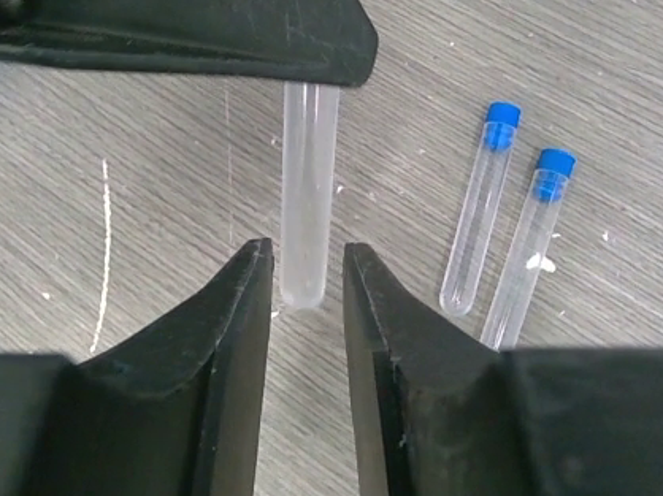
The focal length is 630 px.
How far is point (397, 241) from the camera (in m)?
0.24
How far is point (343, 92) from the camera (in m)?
0.26
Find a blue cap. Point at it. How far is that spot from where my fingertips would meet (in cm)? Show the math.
Where the fingertips would meet: at (305, 256), depth ≈ 14.9 cm
Blue cap: at (505, 114), depth ≈ 24.1 cm
Ahead = object depth - fingertip depth = 24.1 - 14.9 = 9.2 cm
Right of the fingertips ≈ 7.6 cm
Down from the fingertips ≈ -4.4 cm
Total distance = √(ahead² + right² + down²) = √(9.2² + 7.6² + (-4.4)²) = 12.7 cm
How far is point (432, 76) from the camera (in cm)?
26.0
